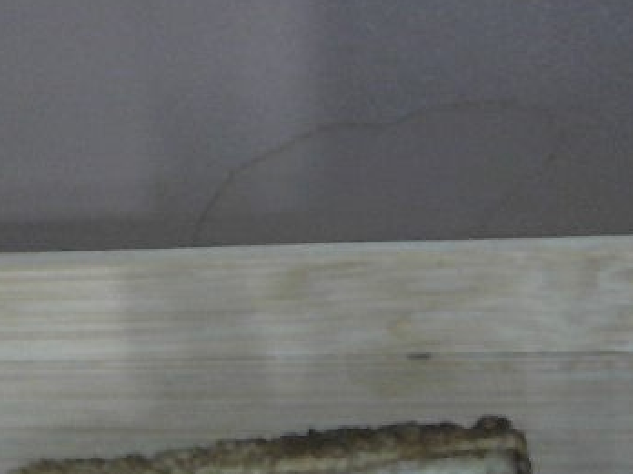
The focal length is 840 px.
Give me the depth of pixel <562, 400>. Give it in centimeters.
15.3
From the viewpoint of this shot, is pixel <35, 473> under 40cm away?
Yes
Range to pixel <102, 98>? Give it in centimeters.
18.4
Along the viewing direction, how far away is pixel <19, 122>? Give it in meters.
0.190
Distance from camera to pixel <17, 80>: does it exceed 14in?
No
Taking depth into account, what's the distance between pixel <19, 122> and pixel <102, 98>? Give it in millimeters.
21
